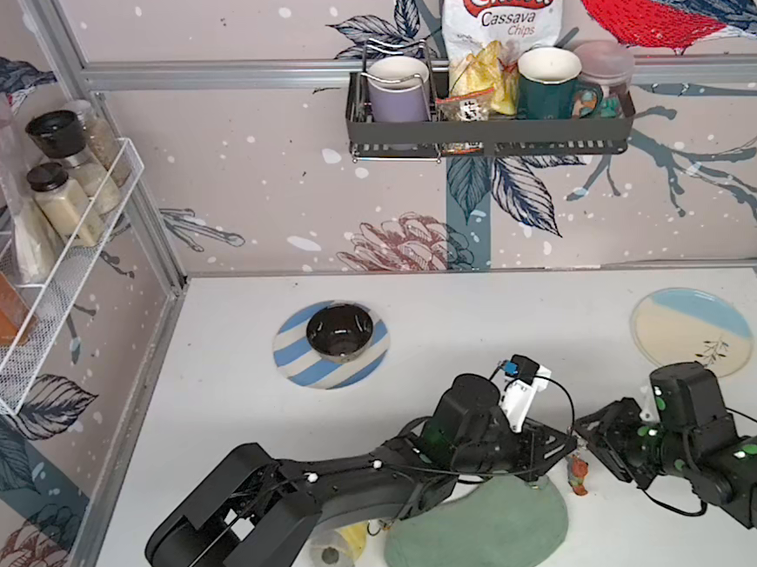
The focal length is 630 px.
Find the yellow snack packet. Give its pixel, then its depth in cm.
(487, 69), 84.8 cm
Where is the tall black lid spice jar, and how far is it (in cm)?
(63, 136), 79.4 cm
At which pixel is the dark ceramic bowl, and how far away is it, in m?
(339, 330), 1.092 m
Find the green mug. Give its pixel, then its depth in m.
(551, 83), 0.810 m
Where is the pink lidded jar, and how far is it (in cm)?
(606, 66), 85.9 cm
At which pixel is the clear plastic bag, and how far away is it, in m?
(10, 129), 0.745 m
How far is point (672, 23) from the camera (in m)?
0.935
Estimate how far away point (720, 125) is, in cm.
107.0
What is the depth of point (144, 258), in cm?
119.0
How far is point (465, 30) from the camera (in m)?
0.819
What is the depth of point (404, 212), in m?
1.203
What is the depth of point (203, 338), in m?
1.145
